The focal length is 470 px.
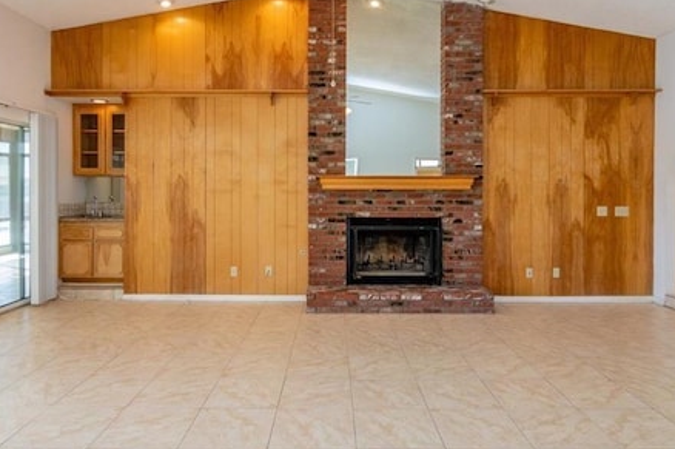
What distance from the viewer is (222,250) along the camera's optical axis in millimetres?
5706

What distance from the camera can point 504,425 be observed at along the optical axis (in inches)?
108

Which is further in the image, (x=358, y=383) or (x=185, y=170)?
(x=185, y=170)

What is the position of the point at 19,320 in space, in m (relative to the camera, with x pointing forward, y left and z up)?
(4.94, 3.28, -0.97)

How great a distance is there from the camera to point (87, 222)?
5.80m

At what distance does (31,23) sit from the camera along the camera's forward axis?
16.9ft

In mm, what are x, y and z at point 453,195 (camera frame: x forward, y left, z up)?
(5434, -1369, 355)

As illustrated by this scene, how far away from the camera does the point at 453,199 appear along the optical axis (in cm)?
544

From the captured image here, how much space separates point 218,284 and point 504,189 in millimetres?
3651

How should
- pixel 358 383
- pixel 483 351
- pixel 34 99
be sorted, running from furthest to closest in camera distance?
pixel 34 99 → pixel 483 351 → pixel 358 383

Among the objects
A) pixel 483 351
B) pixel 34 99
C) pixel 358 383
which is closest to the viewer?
pixel 358 383

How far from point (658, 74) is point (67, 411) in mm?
6638

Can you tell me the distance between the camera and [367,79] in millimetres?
5380

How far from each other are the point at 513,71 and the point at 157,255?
484 cm

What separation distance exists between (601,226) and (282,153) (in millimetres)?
3948

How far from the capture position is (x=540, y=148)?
5.55m

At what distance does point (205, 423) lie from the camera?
278 cm

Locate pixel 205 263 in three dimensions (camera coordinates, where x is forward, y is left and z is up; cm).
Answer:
(572, 159, -45)

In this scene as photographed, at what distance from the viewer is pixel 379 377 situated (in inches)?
136

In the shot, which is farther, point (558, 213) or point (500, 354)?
point (558, 213)

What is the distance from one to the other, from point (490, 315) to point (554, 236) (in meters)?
1.37

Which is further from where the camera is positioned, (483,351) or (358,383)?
(483,351)

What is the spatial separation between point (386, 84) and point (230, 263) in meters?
2.85
